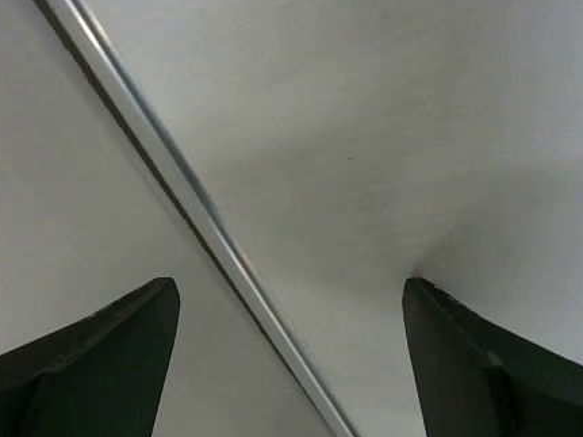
Query: quick q: pixel column 237, row 211 farther from cam than pixel column 424, row 307? Format: JSON
Result: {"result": true}
Query: Please compare pixel column 245, row 242 and pixel column 219, row 422 and say which is nearer to the camera. Format: JSON
Result: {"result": "pixel column 245, row 242"}
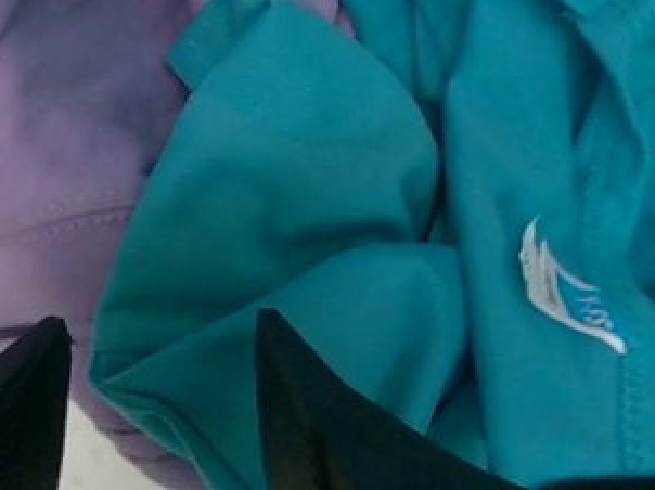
Query: quick q: pixel column 70, row 96 farther from cam than pixel column 582, row 315? Format: JSON
Result: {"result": false}
